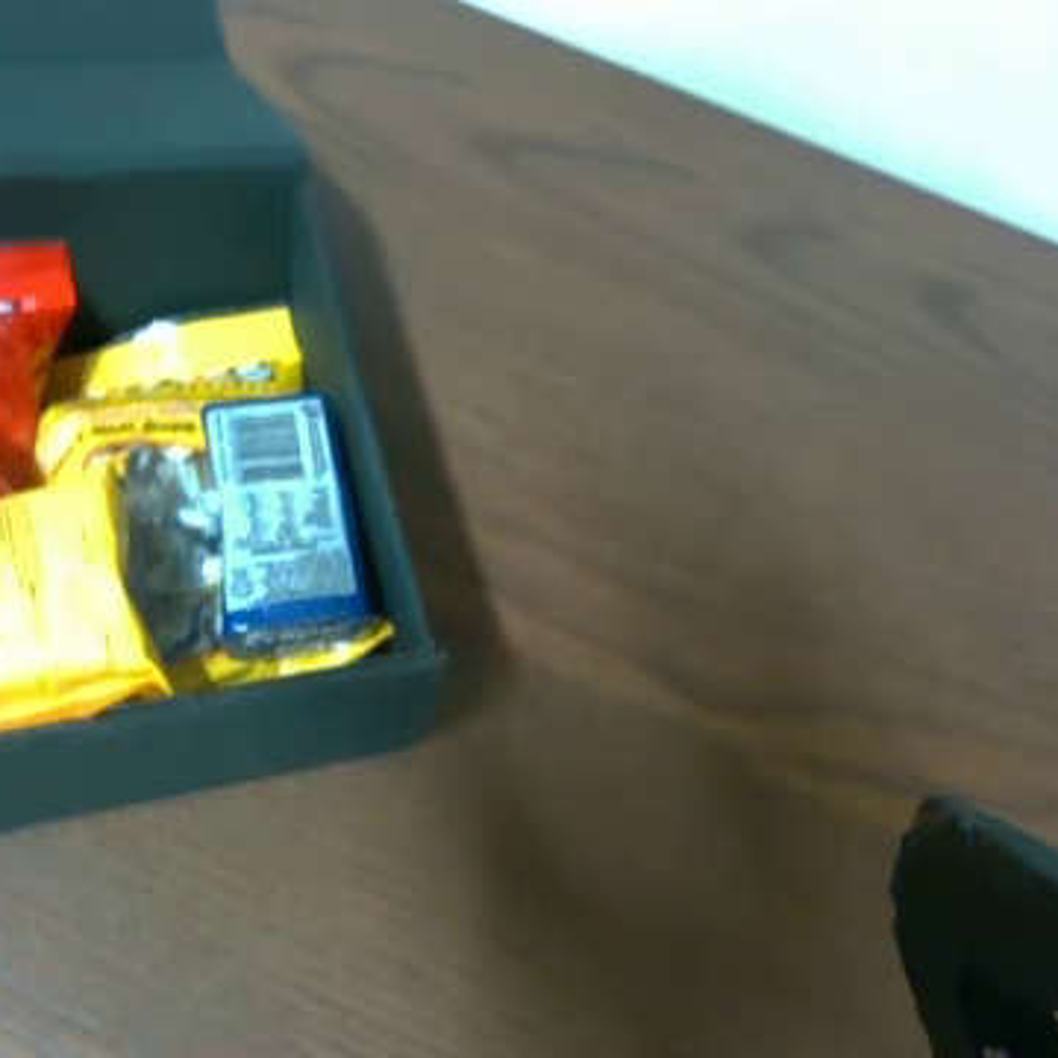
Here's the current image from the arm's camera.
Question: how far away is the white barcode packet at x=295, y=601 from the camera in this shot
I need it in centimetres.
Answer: 24.8

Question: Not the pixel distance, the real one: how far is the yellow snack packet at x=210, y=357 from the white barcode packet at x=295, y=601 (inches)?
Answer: 5.2

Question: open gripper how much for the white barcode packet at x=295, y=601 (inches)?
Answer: 1.4

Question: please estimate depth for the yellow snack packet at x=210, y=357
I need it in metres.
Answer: 0.342

